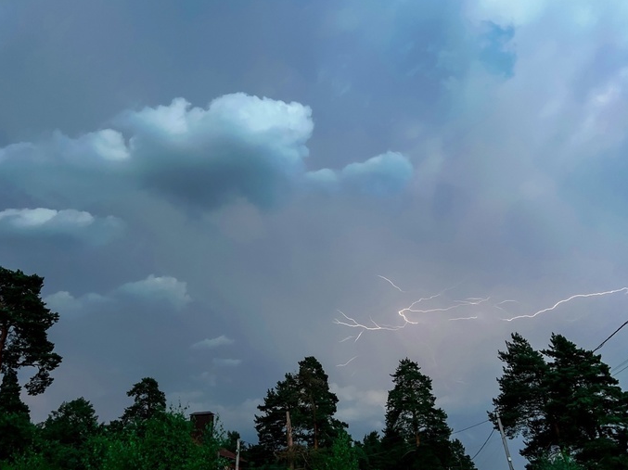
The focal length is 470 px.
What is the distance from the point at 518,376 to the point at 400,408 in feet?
56.4

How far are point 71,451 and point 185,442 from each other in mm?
31844

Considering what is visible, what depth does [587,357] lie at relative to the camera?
48.3 m

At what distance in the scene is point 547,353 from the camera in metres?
52.1

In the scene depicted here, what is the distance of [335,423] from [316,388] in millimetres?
5118

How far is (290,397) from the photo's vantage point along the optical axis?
59567 millimetres

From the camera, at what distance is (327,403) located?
200 ft

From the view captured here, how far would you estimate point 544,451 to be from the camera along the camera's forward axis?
44719 millimetres

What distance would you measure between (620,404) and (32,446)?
163 ft

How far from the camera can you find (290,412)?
5846 cm

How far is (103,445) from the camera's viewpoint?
31113 millimetres

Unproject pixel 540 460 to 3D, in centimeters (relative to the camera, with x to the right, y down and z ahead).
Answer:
(2172, 2166, 4537)

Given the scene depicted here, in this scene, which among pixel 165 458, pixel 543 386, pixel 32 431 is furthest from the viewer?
pixel 543 386

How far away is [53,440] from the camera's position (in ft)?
146

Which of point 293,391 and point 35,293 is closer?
point 35,293

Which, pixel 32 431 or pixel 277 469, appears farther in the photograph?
pixel 277 469

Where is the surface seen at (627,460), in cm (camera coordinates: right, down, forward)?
(2607, 1877, 3935)

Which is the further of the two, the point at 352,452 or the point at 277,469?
the point at 277,469

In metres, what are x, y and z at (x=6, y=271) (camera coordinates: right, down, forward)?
(-27.46, 3.25, 42.06)

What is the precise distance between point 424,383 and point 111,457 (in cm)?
5669

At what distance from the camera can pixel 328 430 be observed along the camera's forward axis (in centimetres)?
5927

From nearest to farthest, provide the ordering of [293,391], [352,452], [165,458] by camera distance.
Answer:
[165,458], [352,452], [293,391]

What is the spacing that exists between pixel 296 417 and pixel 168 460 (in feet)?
134
